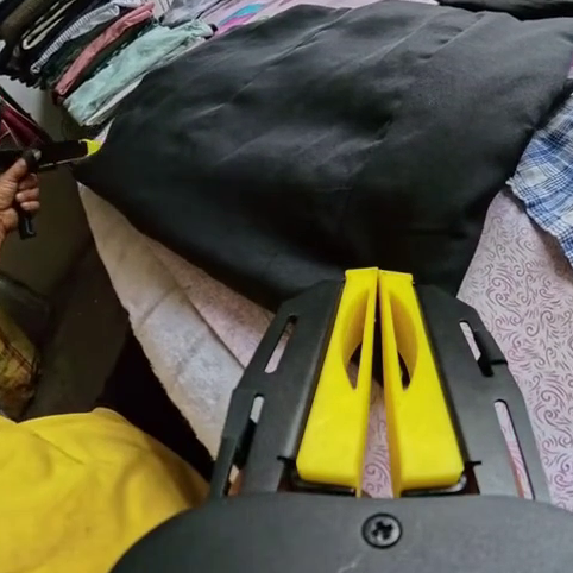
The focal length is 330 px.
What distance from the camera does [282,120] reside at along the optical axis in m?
0.29

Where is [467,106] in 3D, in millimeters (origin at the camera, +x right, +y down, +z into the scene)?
(118, -125, 184)

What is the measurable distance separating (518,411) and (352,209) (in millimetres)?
166

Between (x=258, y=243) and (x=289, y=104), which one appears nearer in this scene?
(x=258, y=243)

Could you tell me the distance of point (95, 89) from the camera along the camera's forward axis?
0.73 meters

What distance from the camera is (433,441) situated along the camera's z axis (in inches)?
2.37

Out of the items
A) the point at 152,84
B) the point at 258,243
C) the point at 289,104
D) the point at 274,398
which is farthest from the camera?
the point at 152,84

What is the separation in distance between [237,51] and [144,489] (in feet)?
1.89

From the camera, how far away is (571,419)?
119 millimetres

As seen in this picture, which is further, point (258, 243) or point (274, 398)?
point (258, 243)

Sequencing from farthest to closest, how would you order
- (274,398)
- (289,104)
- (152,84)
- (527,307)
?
(152,84), (289,104), (527,307), (274,398)

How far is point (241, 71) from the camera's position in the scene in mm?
391

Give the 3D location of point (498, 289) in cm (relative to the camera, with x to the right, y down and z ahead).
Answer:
(12.1, 0.3, 16.6)

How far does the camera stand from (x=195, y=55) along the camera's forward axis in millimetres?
500

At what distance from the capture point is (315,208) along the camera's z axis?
0.23m

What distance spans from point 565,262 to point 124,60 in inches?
41.89

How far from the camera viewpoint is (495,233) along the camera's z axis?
181 millimetres

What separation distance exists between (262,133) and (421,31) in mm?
208

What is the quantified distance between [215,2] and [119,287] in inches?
51.36

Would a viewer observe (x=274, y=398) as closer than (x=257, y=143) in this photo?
Yes

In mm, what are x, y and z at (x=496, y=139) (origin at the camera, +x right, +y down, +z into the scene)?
(126, -92, 166)

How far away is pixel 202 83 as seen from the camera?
41.5cm

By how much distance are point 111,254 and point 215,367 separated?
245 mm
